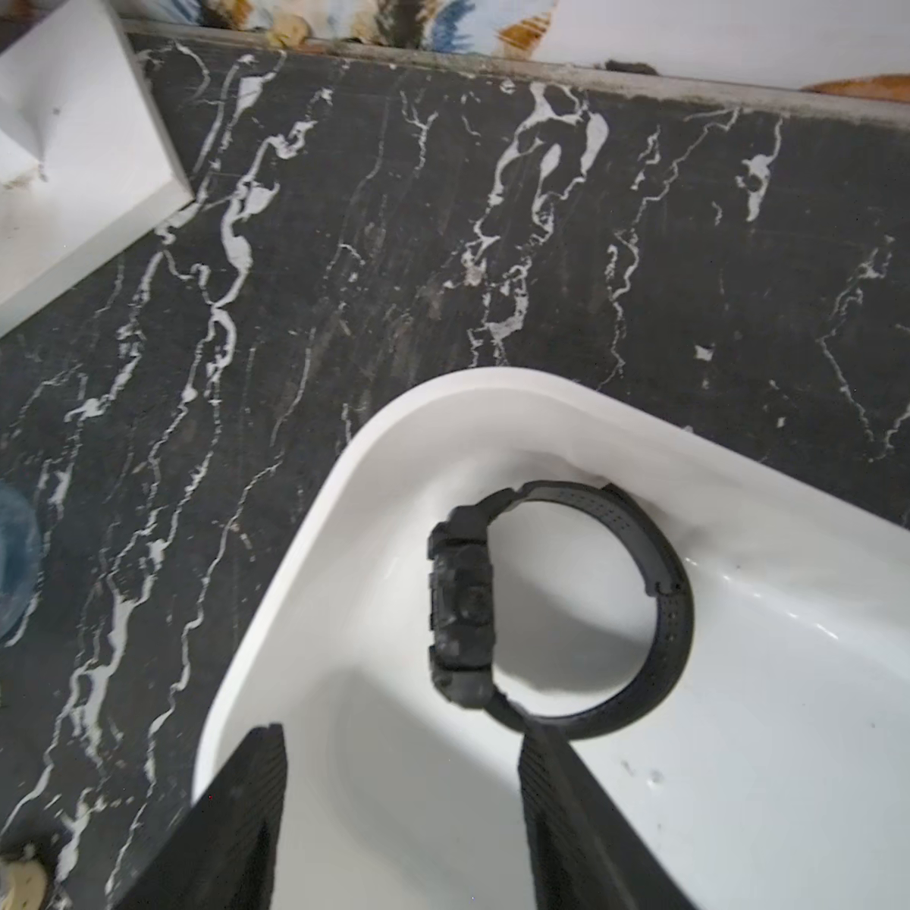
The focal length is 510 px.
To be level with the black watch located at x=463, y=636, the gripper must still advance 4.1 centimetres.
The horizontal offset in the image from the tool tip to the black watch located at x=463, y=636 is 1.4 centimetres to the right.
